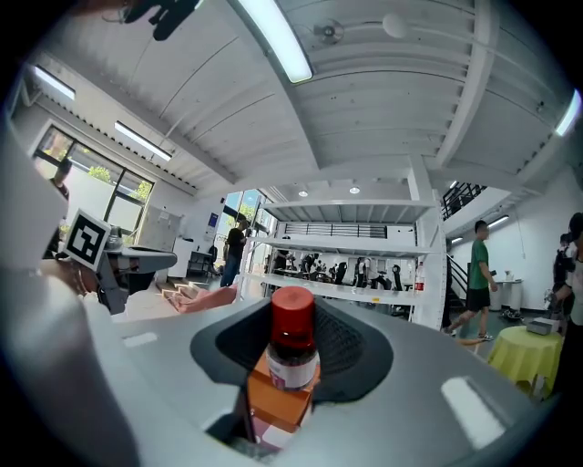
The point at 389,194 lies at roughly 17.7 ft from the camera.
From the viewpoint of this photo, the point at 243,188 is 9.0 ft away.
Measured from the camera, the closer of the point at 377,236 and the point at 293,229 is the point at 377,236.
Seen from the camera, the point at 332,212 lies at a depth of 4.9 ft.
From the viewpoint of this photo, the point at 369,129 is 4.3 ft away.
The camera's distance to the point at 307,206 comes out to 4.8 ft.
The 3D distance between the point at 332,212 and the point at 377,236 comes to 19.1 ft.
